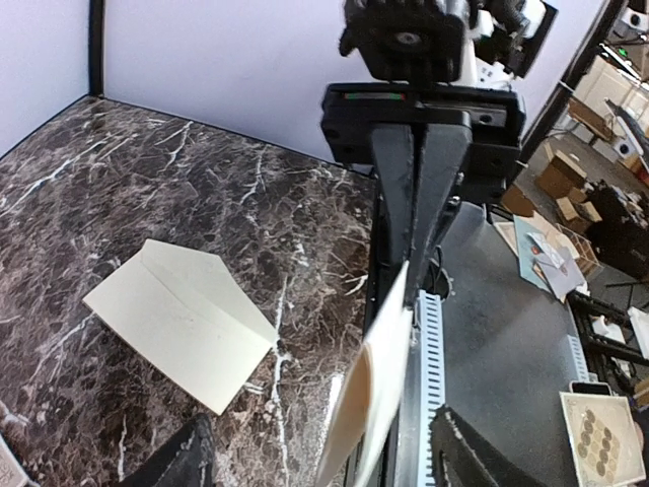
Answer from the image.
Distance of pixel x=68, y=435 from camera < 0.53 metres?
Yes.
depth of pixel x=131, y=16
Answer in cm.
Close to 58.8 centimetres.
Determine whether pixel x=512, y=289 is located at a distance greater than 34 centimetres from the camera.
Yes.
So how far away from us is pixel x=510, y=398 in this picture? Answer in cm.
Depth: 43.6 centimetres.
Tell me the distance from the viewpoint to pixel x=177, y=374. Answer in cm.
34.3 centimetres.
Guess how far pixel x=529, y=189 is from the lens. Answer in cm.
I'd estimate 299.1 centimetres.
